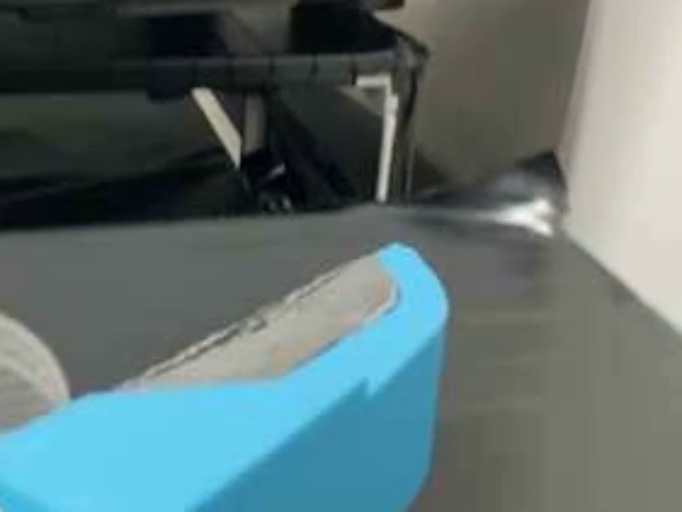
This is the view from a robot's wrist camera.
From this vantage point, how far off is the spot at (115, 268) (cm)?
The depth is 25.3 centimeters.
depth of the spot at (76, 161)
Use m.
Somewhere near 0.757 meters.
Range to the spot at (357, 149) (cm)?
56.0 centimeters, roughly.
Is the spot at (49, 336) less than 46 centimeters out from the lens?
Yes
